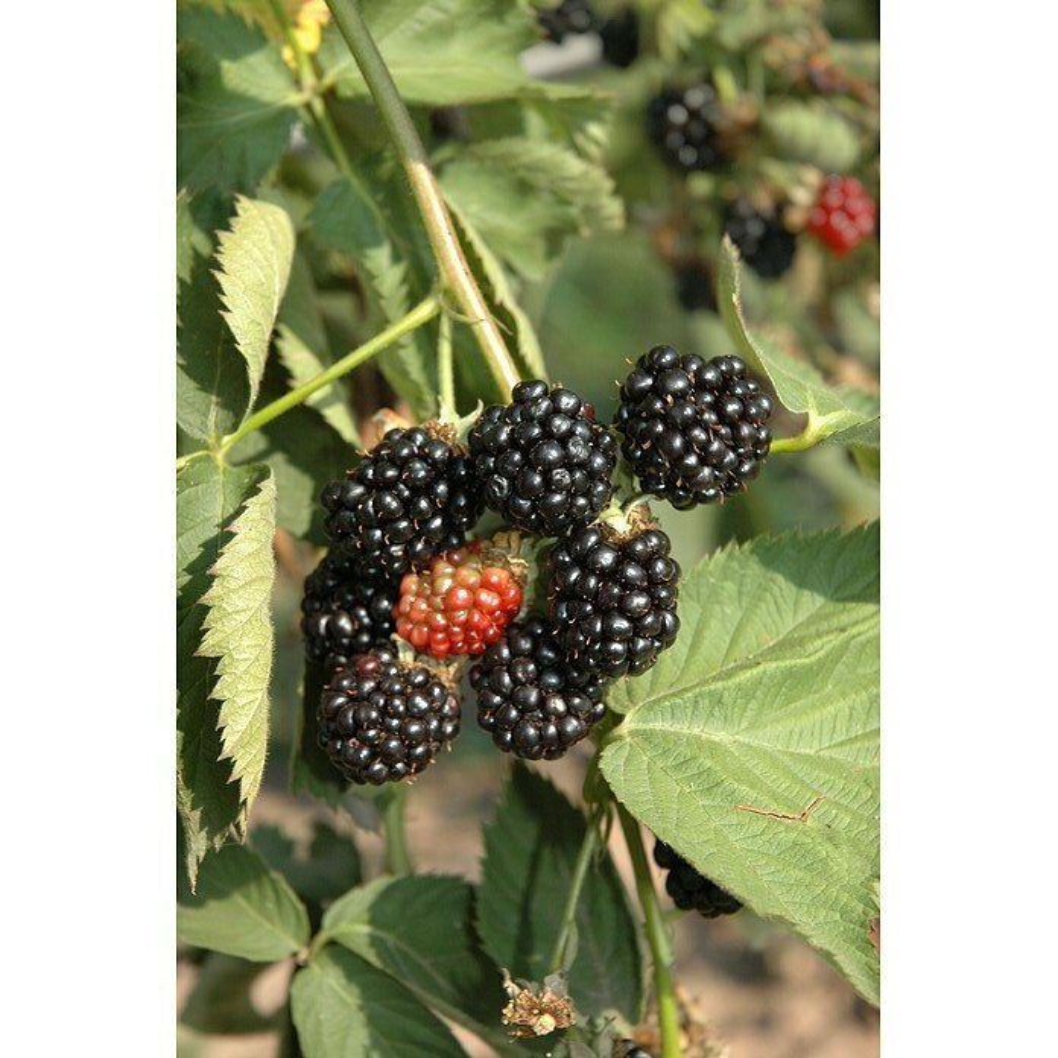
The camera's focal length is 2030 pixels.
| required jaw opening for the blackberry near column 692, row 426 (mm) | 21 |
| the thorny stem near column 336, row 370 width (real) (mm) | 2 |
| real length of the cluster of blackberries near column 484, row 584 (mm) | 78 |
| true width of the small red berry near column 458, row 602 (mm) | 19 |
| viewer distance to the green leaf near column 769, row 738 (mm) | 309 |
